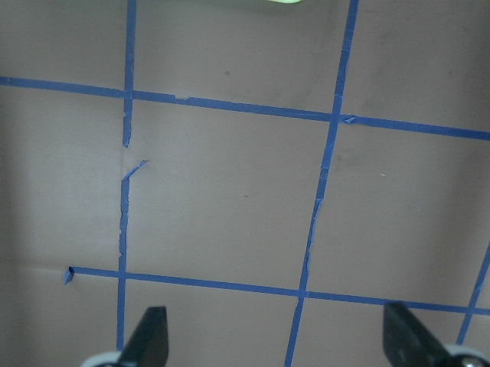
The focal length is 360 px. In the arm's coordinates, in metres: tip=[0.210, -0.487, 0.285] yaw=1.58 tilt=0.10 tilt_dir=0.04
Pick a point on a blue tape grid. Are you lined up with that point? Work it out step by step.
Blue tape grid: pixel (130, 95)
Where the gripper would land: (257, 184)
Offset right in the picture ≈ -0.144 m
Offset up in the picture ≈ 0.111 m
Picture right, in the arm's axes = (cos(yaw), sin(yaw)) = (cos(1.58), sin(1.58)) = (-0.009, 1.000)
Picture up, in the arm's axes = (-sin(yaw), cos(yaw)) = (-1.000, -0.009)
Move = offset right * picture right + offset up * picture up = -0.144 * (-0.009, 1.000) + 0.111 * (-1.000, -0.009) = (-0.110, -0.145) m
Target = tip + move = (0.210, -0.487) + (-0.110, -0.145) = (0.100, -0.632) m
Length of the move = sqrt((-0.110)^2 + (-0.145)^2) = 0.182 m
Lined up (within 0.02 m)? 0.182 >= 0.02, so no
